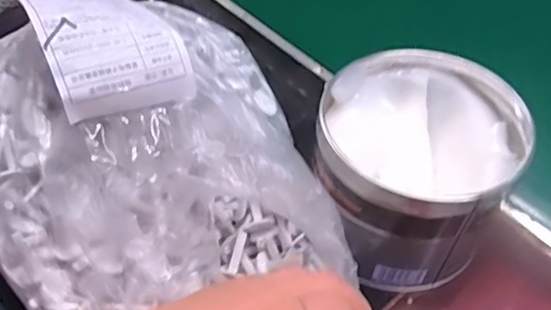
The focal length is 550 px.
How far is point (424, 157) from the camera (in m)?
0.324
